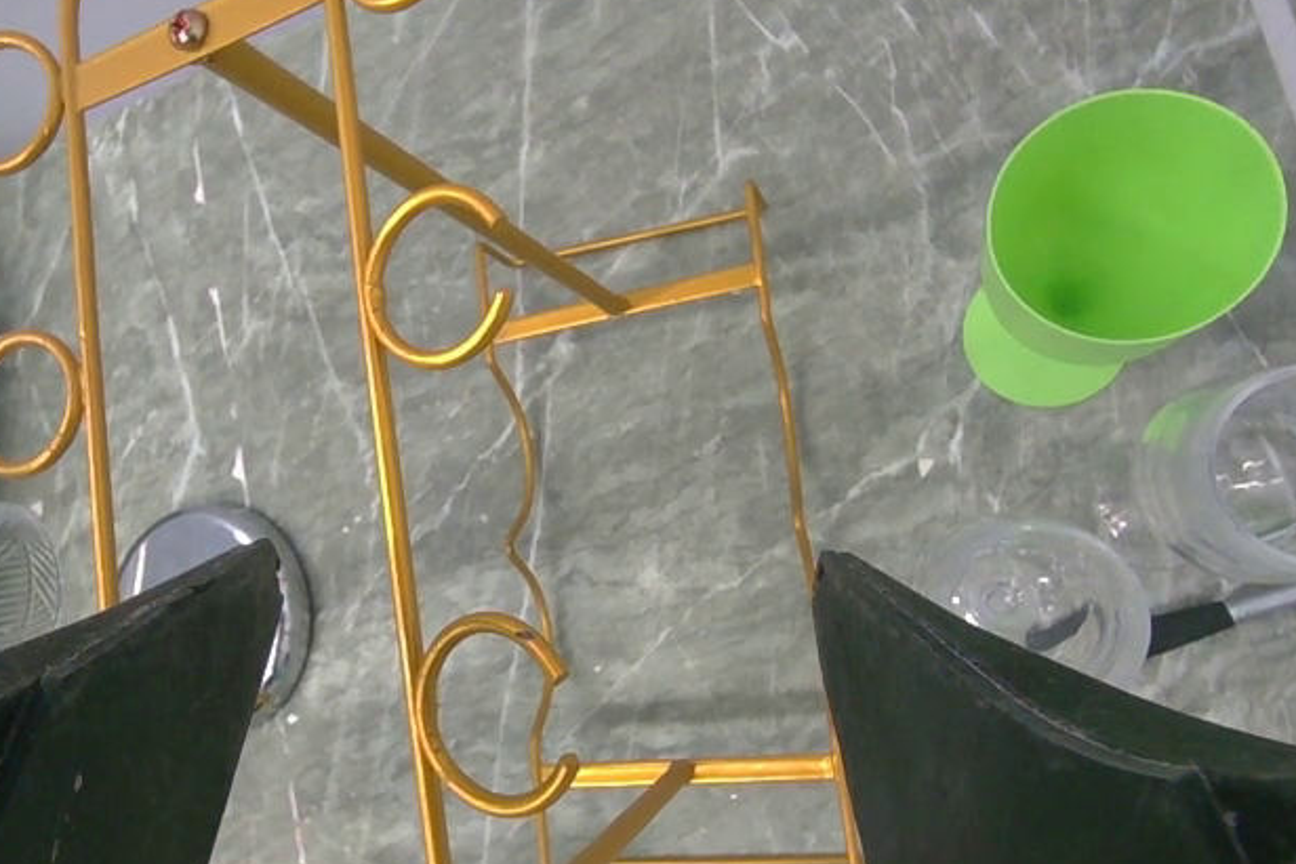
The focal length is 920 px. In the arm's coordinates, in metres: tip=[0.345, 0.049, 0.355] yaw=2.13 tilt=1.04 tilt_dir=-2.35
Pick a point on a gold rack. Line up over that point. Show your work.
Gold rack: pixel (203, 36)
Where the gripper would land: (813, 564)
Offset right in the picture ≈ -0.085 m
Offset up in the picture ≈ 0.117 m
Picture right, in the arm's axes = (cos(yaw), sin(yaw)) = (cos(2.13), sin(2.13)) = (-0.531, 0.848)
Picture up, in the arm's axes = (-sin(yaw), cos(yaw)) = (-0.848, -0.531)
Move = offset right × picture right + offset up × picture up = -0.085 × (-0.531, 0.848) + 0.117 × (-0.848, -0.531) = (-0.054, -0.134) m
Target = tip + move = (0.345, 0.049) + (-0.054, -0.134) = (0.291, -0.085) m
Distance to move = √((-0.054)² + (-0.134)²) = 0.144 m
Lined up to begin with (within 0.02 m)? 0.144 ≥ 0.02, so no
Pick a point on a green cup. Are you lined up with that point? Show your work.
Green cup: pixel (1139, 188)
Where the gripper would land: (813, 564)
Offset right in the picture ≈ 0.134 m
Offset up in the picture ≈ 0.133 m
Picture right, in the arm's axes = (cos(yaw), sin(yaw)) = (cos(2.13), sin(2.13)) = (-0.531, 0.848)
Picture up, in the arm's axes = (-sin(yaw), cos(yaw)) = (-0.848, -0.531)
Move = offset right × picture right + offset up × picture up = 0.134 × (-0.531, 0.848) + 0.133 × (-0.848, -0.531) = (-0.184, 0.043) m
Target = tip + move = (0.345, 0.049) + (-0.184, 0.043) = (0.161, 0.092) m
Distance to move = √((-0.184)² + 0.043²) = 0.189 m
Lined up (within 0.02 m)? 0.189 ≥ 0.02, so no
